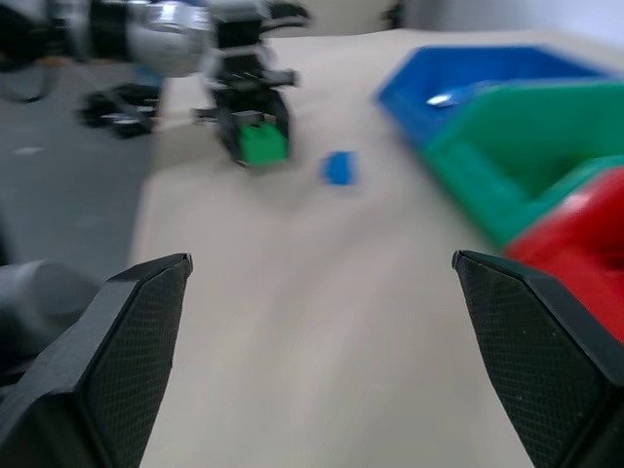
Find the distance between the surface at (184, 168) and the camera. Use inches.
13.0in
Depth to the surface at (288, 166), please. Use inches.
13.2in
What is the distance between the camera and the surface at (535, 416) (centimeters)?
6.9cm
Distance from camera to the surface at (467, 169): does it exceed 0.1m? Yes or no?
Yes
